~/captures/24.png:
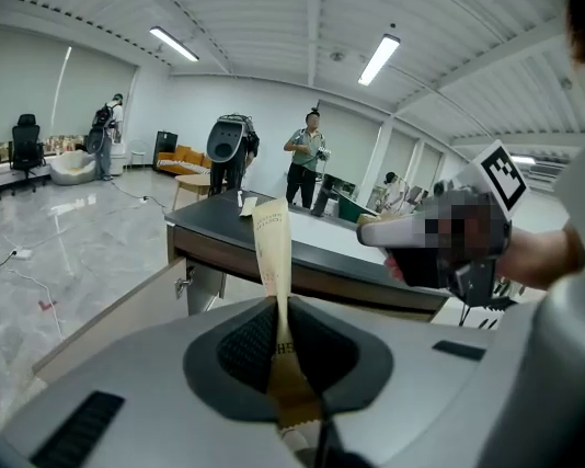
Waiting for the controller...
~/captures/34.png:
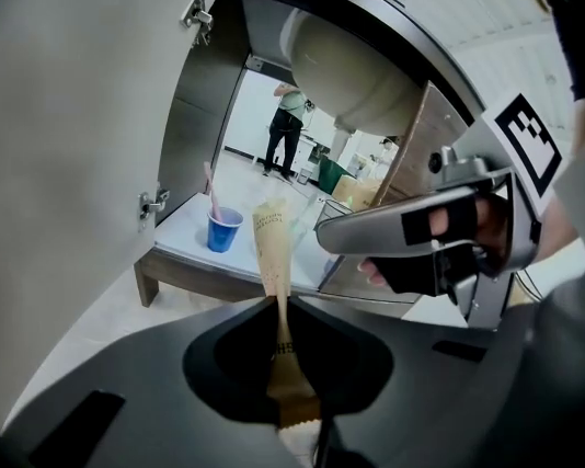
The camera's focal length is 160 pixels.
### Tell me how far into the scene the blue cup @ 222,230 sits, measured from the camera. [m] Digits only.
0.28

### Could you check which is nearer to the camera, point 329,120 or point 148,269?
point 148,269

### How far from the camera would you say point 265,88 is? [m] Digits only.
2.60

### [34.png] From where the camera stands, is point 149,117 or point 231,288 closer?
point 149,117

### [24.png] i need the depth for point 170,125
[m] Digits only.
3.08

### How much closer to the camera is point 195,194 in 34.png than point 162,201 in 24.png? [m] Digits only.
1.51

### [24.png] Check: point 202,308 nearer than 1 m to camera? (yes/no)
Yes

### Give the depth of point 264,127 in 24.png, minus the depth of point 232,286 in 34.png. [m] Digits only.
2.90

